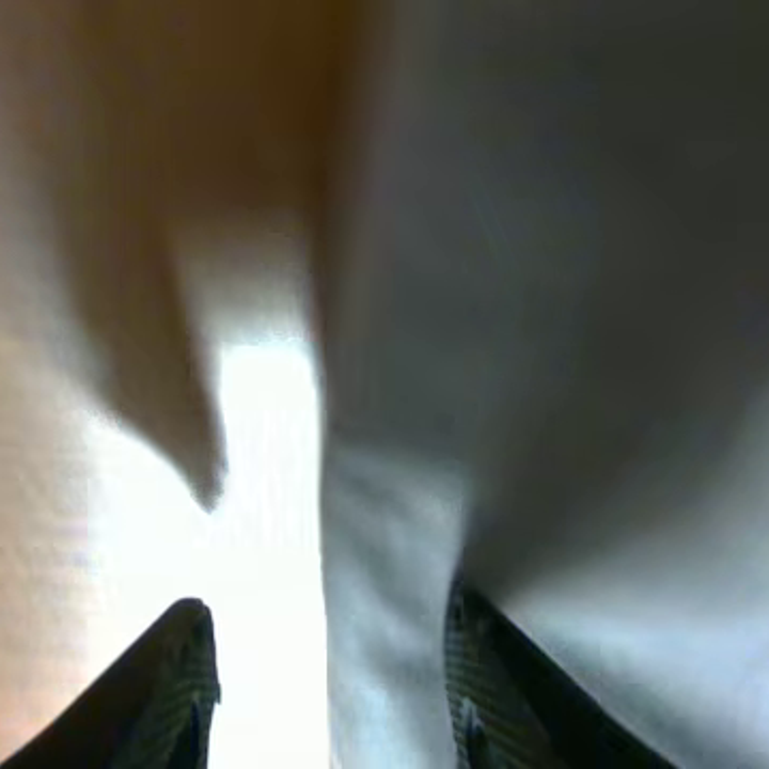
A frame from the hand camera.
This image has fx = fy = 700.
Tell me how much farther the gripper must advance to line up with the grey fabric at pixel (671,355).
21 mm.

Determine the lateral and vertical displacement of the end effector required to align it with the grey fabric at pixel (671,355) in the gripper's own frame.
Go 50 mm to the right and 32 mm up.

